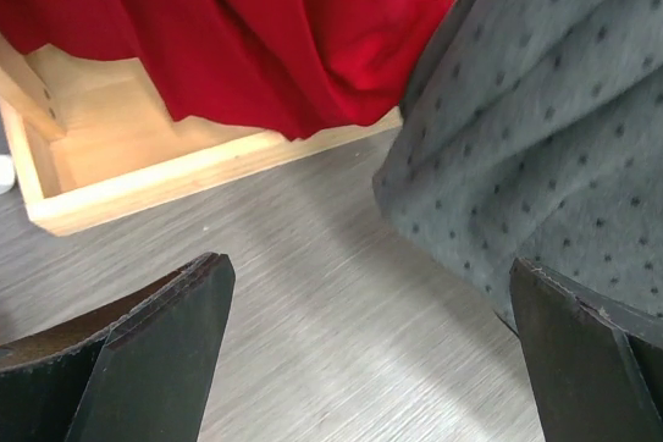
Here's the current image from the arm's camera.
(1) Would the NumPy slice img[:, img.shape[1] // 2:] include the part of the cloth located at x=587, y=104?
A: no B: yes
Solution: B
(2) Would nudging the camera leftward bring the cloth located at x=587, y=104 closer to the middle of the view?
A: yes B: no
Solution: B
